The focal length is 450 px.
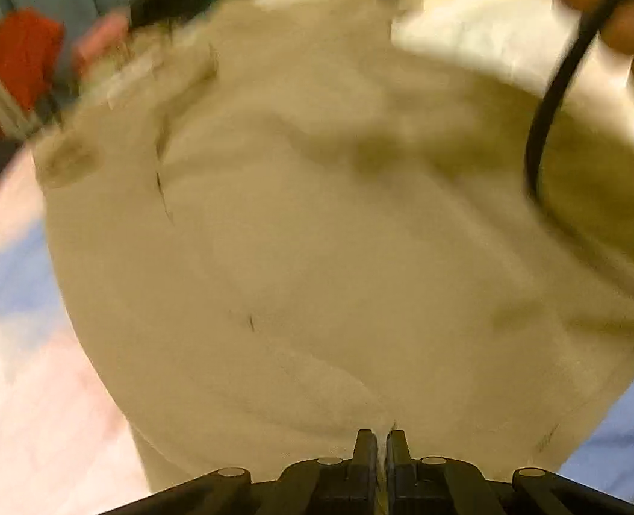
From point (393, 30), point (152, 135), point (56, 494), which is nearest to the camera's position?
point (56, 494)

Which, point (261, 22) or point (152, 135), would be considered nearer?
point (152, 135)

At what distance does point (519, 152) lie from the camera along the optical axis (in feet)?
0.91

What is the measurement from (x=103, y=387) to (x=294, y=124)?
0.784 ft

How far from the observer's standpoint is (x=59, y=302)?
1.058ft

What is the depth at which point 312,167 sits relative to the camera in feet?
1.03

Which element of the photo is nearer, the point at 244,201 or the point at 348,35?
the point at 244,201

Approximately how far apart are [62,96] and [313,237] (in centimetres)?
142.8

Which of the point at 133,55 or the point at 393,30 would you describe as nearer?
the point at 393,30

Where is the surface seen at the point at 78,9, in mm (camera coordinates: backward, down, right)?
(-1213, -879, -839)

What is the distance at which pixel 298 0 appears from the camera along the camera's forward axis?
603mm

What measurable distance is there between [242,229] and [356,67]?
0.719ft

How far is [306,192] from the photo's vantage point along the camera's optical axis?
297mm

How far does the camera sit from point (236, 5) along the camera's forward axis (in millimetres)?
532

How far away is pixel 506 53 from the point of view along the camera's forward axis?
0.36 meters

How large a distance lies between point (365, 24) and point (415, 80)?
0.18 metres

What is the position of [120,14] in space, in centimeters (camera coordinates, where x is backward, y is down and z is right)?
(-128.7, -86.0, -69.8)

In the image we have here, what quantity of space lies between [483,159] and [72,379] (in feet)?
1.02

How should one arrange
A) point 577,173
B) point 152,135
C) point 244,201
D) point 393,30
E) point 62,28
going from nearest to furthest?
point 577,173 → point 244,201 → point 152,135 → point 393,30 → point 62,28

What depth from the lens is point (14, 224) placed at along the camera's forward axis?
46.0 cm

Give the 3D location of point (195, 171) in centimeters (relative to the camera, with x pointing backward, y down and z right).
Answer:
(-35.5, -7.2, -10.0)

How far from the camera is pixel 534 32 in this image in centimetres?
37.0

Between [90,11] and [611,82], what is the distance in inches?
61.95
